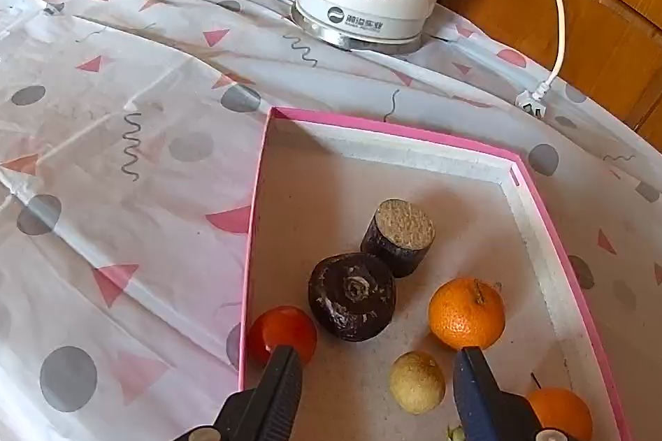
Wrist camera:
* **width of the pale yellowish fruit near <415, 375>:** 2 cm.
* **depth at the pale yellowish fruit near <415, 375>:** 18 cm.
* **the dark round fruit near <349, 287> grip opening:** 4 cm.
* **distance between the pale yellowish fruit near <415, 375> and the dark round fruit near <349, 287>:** 5 cm.
